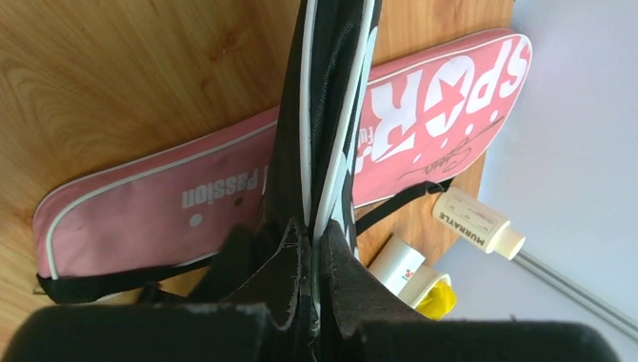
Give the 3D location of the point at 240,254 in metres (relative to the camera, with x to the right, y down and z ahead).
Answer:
(-0.031, 0.029, 0.160)

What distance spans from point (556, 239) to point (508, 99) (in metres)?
0.397

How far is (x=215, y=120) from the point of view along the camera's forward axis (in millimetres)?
317

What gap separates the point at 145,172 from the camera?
0.888ft

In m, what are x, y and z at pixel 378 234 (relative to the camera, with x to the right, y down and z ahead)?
(0.094, 0.085, 0.654)

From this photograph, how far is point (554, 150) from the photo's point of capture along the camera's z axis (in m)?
0.720

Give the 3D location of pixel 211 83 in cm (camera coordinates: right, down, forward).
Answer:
(-7.8, -7.1, 29.8)

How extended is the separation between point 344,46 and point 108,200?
0.644ft

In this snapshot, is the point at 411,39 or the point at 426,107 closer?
the point at 411,39

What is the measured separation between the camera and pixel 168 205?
11.34 inches

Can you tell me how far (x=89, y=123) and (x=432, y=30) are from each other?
0.368 meters

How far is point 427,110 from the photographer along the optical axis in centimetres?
49.3

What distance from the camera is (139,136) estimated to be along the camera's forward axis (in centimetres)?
28.0

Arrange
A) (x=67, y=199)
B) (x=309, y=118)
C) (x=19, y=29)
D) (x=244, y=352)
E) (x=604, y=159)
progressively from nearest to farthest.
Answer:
(x=244, y=352)
(x=309, y=118)
(x=19, y=29)
(x=67, y=199)
(x=604, y=159)

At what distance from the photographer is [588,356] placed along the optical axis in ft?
0.104

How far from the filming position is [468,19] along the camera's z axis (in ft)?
1.651

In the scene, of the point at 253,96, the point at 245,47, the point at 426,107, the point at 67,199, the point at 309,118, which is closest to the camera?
the point at 309,118

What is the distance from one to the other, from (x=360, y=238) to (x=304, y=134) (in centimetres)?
50.3

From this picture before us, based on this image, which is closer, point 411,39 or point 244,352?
point 244,352

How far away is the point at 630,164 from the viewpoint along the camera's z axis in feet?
2.068

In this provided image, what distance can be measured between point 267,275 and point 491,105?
2.009ft

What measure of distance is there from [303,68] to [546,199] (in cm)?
83.4

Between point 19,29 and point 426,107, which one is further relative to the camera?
point 426,107
